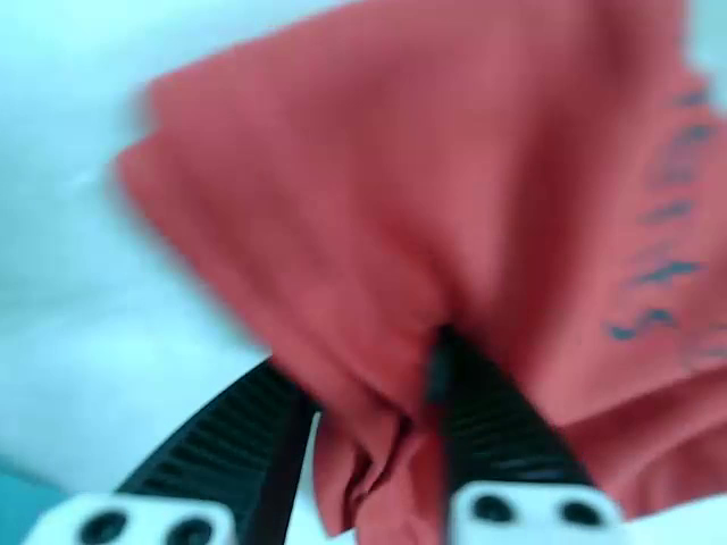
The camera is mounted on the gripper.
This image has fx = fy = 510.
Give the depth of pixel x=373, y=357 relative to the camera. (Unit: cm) 11.9 cm
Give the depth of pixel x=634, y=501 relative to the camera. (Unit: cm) 14.5 cm
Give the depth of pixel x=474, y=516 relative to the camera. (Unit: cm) 7.6 cm
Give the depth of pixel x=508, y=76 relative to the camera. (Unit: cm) 9.1 cm
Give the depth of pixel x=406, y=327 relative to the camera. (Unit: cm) 12.0 cm
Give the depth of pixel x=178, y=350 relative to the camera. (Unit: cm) 11.7 cm
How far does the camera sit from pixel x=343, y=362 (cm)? 11.8 cm
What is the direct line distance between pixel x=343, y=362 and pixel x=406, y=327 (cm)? 1.7 cm
